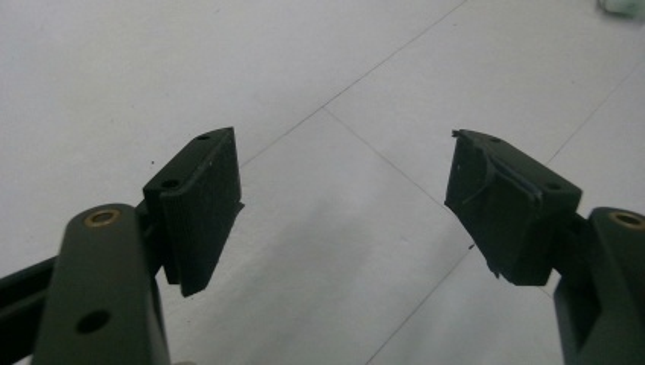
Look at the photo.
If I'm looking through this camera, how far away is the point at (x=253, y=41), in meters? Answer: The range from the camera to the point at (x=253, y=41) is 0.191 m.
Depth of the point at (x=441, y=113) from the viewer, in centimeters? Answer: From the lens, the point at (x=441, y=113) is about 15.9 cm away.
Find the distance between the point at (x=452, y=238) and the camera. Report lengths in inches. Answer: The point at (x=452, y=238) lies at roughly 5.1 in from the camera.
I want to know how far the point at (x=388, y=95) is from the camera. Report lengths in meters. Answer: Along the camera's viewing axis, the point at (x=388, y=95) is 0.166 m out.
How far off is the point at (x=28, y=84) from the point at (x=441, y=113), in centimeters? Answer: Measured in 3D, the distance from the point at (x=441, y=113) to the point at (x=28, y=84) is 22.5 cm.
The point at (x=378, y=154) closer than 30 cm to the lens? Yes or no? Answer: Yes
